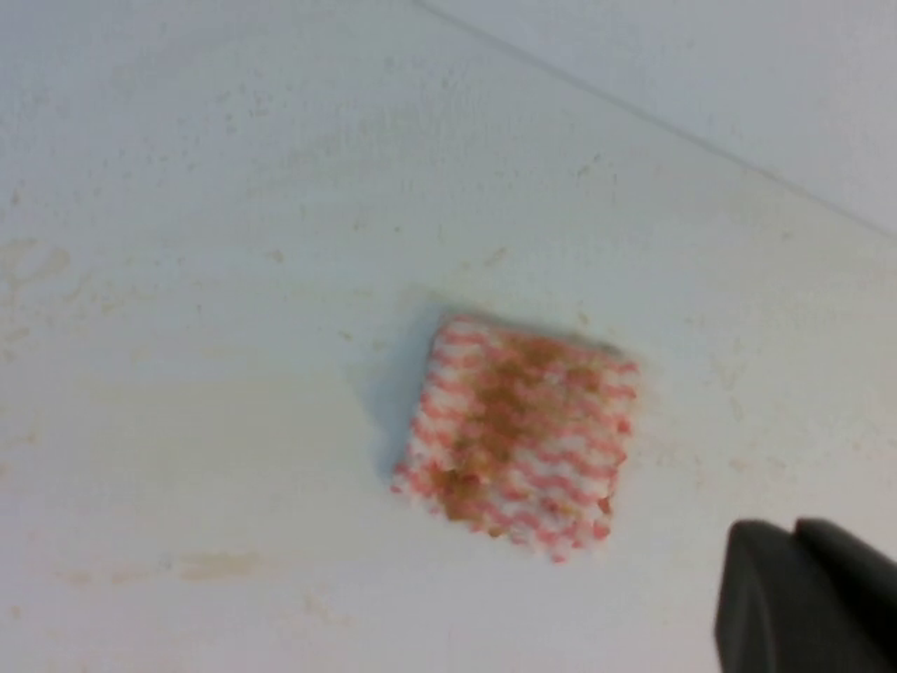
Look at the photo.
How wide does the hand have to open to take the cloth at (519, 431), in centimetres?

11.0 centimetres

